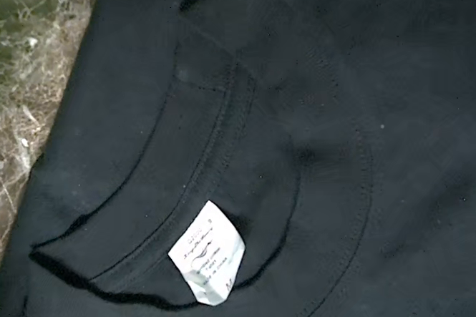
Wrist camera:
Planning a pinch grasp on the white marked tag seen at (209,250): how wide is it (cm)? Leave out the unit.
3
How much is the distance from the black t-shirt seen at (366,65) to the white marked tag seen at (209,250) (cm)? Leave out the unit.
9
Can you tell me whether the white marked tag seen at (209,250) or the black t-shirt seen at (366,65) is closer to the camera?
black t-shirt
